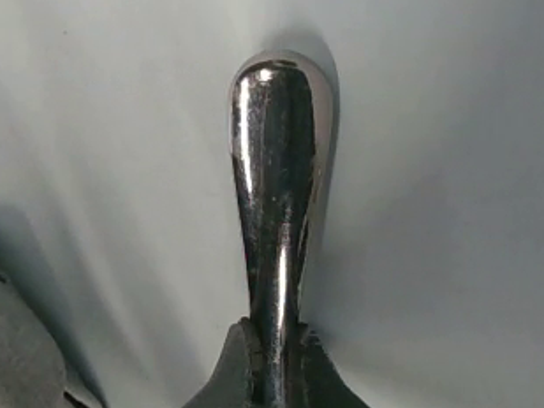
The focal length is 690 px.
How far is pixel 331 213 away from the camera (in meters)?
0.13

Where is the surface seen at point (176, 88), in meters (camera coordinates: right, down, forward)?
(-0.019, -0.023, 0.139)

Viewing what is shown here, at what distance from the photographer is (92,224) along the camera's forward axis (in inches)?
7.29

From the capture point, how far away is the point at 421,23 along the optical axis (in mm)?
99

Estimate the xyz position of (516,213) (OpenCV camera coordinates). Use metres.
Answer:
(0.036, 0.001, 0.102)

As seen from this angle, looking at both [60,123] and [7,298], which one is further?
[7,298]

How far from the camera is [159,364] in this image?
19.8 centimetres

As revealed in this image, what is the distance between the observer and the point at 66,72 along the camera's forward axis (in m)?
0.16

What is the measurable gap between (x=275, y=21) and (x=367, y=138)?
24 millimetres

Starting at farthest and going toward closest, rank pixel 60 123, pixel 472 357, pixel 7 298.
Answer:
pixel 7 298, pixel 60 123, pixel 472 357

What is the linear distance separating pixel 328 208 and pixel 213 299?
0.05 meters

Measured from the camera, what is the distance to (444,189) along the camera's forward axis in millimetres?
108

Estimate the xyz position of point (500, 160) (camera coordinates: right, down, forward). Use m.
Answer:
(0.033, -0.006, 0.100)

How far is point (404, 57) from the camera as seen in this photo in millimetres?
103

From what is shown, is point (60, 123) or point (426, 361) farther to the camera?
point (60, 123)

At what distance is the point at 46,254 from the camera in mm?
213

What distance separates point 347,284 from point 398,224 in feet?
0.07

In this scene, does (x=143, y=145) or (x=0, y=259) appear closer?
(x=143, y=145)

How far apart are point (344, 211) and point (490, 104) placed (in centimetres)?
3.6

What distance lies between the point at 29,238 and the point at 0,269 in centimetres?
3.5

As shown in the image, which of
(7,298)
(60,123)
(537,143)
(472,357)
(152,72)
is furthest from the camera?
(7,298)

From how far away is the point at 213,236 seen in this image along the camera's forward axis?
153mm
